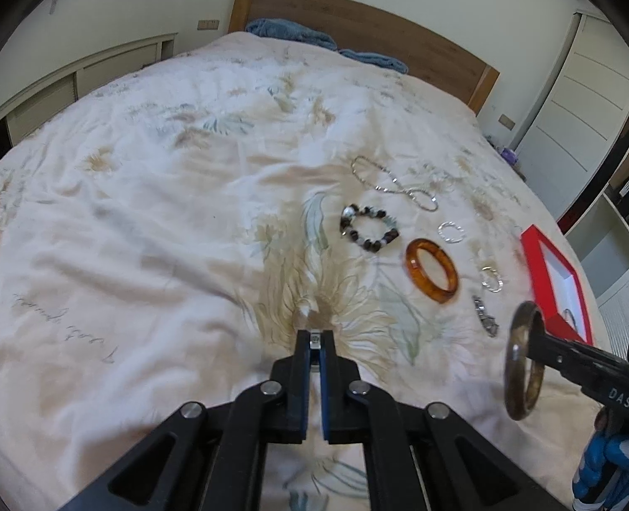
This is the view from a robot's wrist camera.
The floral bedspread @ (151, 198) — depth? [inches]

7.8

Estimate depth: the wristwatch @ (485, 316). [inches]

9.5

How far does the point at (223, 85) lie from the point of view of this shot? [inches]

19.4

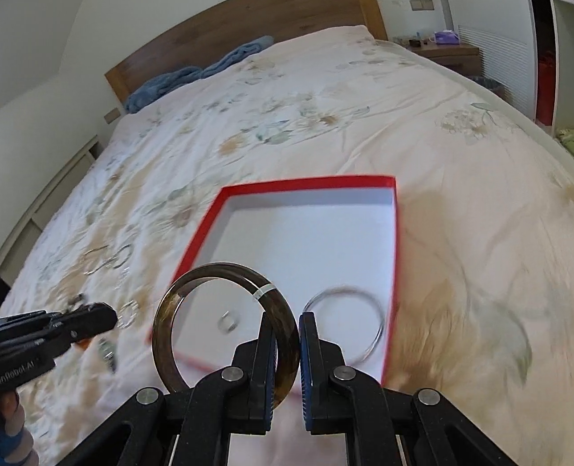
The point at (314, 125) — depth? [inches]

18.5

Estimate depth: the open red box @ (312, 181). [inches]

11.4

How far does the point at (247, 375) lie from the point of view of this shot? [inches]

3.0

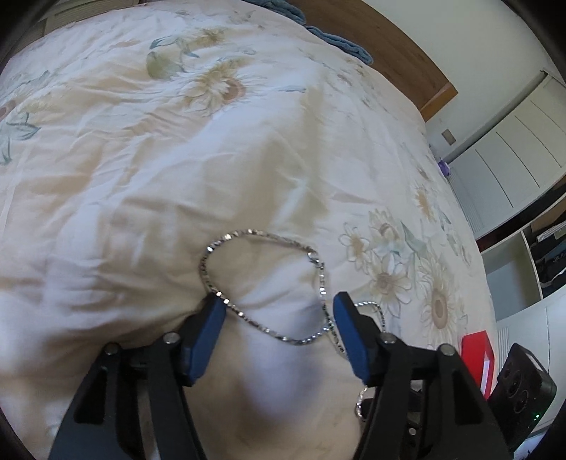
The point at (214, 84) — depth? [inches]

6.9

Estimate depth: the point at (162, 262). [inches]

3.0

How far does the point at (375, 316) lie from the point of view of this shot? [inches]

5.9

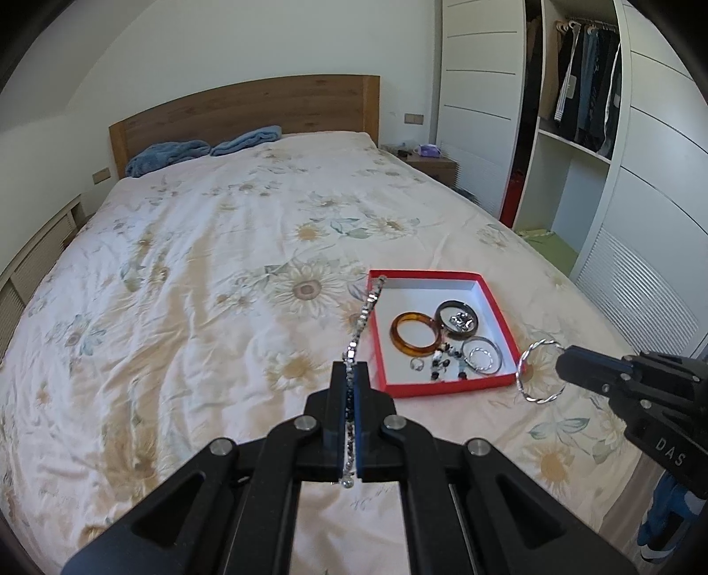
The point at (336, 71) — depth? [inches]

52.8

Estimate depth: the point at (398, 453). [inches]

2.7

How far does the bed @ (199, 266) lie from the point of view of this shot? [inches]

19.9

